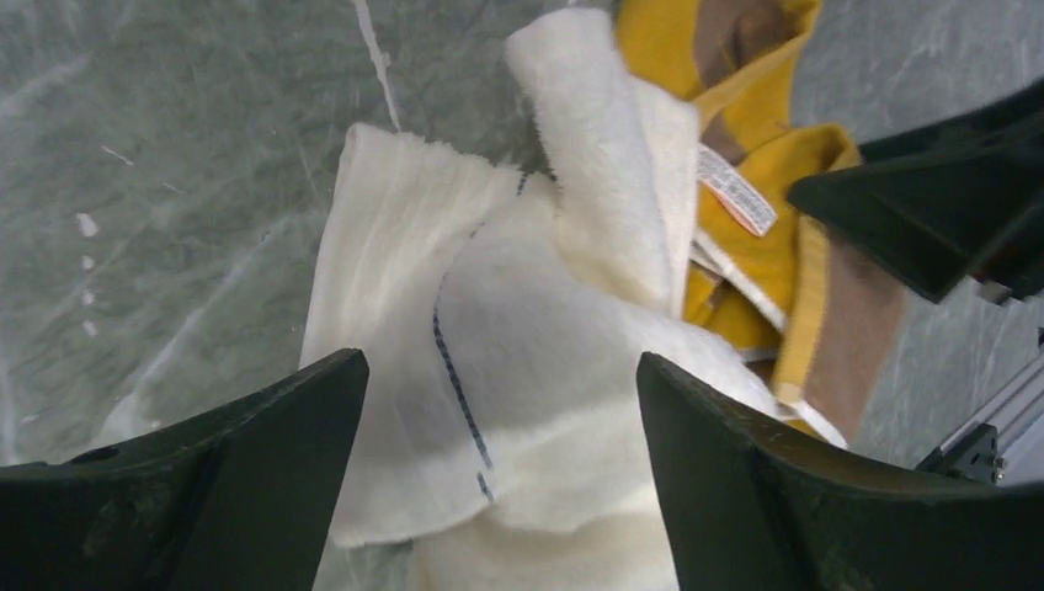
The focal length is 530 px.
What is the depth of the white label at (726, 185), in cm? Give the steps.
Actual span ~ 4.8 cm
Edge pixels: (699, 158), (770, 228)
Span in pixels = sqrt((770 - 699)**2 + (228 - 158)**2) = 100 px
Depth = focal length * actual span / span in pixels = 530 * 4.8 / 100 = 25.4 cm
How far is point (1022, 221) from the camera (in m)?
0.199
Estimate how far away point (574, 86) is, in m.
0.185
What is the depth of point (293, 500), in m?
0.107
